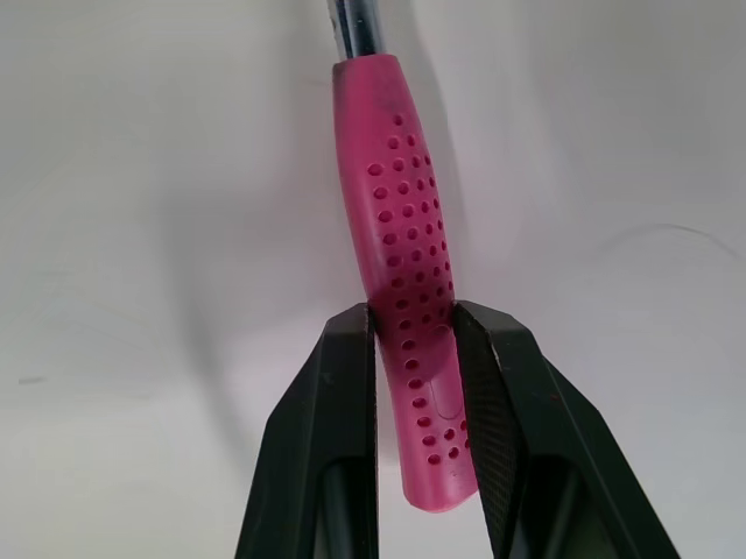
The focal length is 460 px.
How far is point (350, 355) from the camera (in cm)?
7.3
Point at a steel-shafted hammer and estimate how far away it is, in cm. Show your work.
Location: (398, 199)
Opposite edges: (358, 261), (446, 243)
Size in the image = √((446 - 358)² + (261 - 243)²) = 90 px
Actual size ≈ 1.9 cm
Distance = focal length × actual size / size in the image = 460 × 1.9 / 90 = 9.7 cm
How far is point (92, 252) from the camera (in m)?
0.10
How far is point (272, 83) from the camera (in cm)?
9.6
